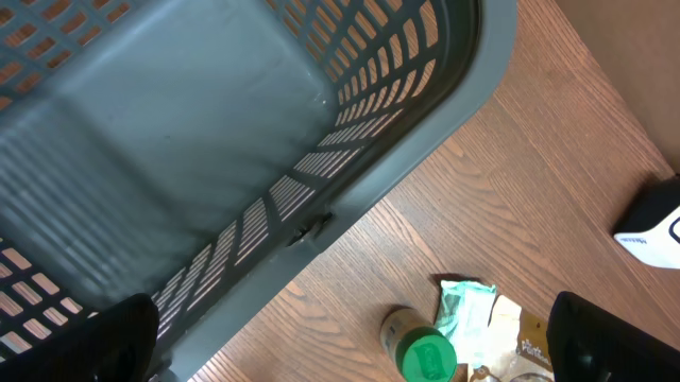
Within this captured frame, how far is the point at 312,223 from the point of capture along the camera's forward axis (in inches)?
6.41

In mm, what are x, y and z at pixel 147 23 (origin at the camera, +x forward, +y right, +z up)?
(366, -209, 181)

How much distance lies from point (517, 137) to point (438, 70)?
14.04 inches

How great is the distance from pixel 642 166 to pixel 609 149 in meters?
0.067

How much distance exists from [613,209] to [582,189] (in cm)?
6.5

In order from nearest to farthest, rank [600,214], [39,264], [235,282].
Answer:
1. [235,282]
2. [39,264]
3. [600,214]

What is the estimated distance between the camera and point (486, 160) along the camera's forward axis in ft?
1.575

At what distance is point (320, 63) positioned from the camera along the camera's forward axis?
1.277 ft

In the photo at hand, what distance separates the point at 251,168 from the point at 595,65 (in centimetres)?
52.1

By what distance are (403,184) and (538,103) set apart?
23.6cm

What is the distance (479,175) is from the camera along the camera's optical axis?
47.9cm

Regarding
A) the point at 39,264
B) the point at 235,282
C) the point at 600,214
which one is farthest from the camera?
the point at 600,214

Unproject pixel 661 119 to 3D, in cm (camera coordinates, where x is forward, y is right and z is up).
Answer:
(50.0, 46.7, 10.7)

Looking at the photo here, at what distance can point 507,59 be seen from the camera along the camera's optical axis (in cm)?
17.3

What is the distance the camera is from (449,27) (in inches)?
7.30

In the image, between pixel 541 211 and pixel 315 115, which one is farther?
pixel 541 211

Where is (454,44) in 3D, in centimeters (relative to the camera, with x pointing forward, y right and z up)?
(18.4, 6.0, 7.9)

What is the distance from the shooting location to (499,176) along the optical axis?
0.485m

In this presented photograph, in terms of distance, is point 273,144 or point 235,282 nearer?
point 235,282

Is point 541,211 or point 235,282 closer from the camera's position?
point 235,282

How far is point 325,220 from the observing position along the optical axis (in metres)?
0.163

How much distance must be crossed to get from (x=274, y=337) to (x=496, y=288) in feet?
1.025

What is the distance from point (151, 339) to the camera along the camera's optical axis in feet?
0.289
